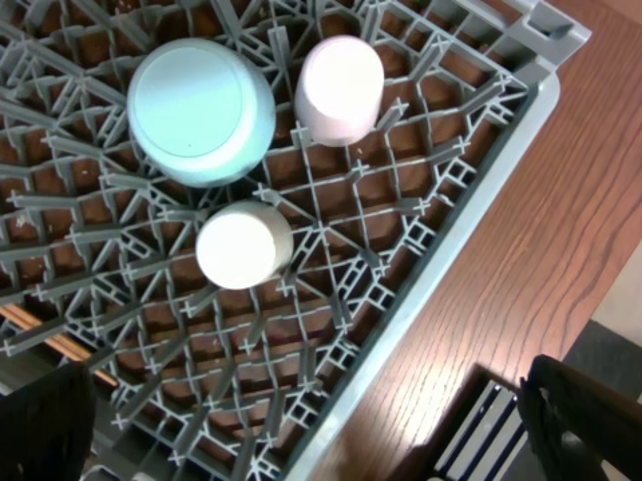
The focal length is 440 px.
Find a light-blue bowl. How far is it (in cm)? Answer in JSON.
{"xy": [199, 95], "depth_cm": 31.9}
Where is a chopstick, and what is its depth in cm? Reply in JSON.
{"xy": [24, 319], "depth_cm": 41.4}
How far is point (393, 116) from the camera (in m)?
0.391
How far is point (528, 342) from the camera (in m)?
0.420
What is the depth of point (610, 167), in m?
0.406
